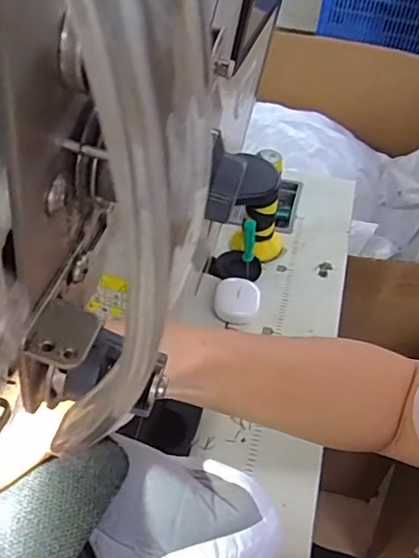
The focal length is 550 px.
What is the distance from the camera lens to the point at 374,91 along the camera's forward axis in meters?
1.284

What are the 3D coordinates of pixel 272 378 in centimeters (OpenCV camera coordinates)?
(3.8, 5.9, 32.4)

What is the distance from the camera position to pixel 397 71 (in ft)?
4.048

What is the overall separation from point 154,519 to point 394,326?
2.161ft

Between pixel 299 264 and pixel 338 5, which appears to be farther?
pixel 338 5

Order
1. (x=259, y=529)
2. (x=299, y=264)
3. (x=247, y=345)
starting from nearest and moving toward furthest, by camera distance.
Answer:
(x=259, y=529)
(x=247, y=345)
(x=299, y=264)

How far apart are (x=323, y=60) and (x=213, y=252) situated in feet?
2.497

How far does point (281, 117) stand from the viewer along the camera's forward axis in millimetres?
1090

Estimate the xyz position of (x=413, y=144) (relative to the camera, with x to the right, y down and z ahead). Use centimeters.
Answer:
(49.4, -32.2, 137.6)

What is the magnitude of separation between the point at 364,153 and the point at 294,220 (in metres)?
0.573

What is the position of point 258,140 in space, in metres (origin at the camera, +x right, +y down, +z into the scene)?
(0.092, -0.261, 1.066)

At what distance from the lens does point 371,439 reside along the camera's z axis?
38.6 centimetres

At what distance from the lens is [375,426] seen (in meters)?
0.378

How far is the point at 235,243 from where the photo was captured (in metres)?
0.656

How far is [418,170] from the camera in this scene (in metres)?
1.201

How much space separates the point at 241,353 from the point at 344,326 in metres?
0.563

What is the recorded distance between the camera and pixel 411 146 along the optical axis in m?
1.387

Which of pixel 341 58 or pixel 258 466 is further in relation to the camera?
pixel 341 58

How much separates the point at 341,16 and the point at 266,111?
1.655 m

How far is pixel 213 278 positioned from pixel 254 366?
31.0 cm

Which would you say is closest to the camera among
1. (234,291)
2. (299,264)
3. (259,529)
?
(259,529)

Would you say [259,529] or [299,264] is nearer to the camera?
[259,529]

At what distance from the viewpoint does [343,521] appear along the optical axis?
1.074 m
